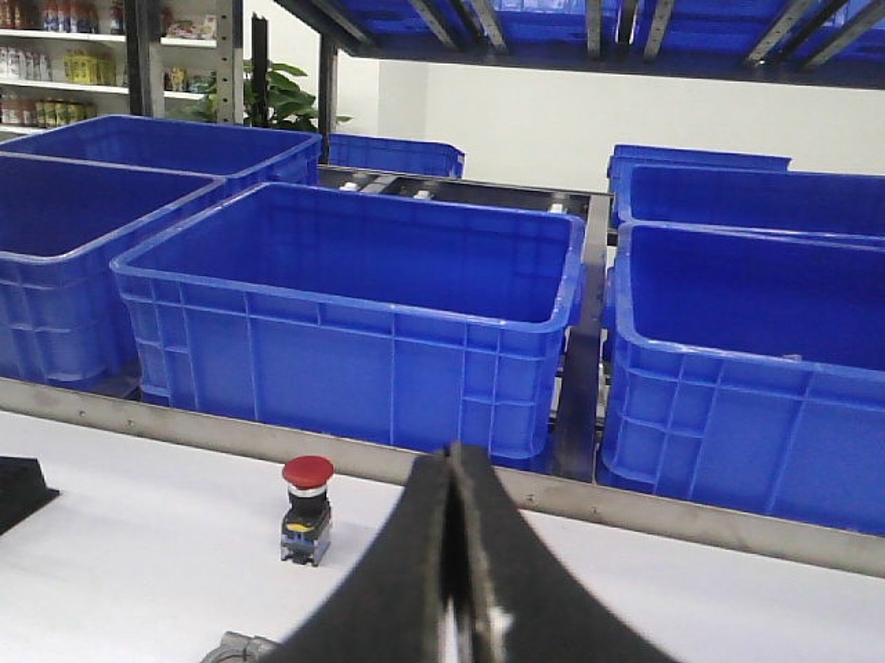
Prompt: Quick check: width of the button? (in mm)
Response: 33mm

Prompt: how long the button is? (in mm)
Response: 83mm

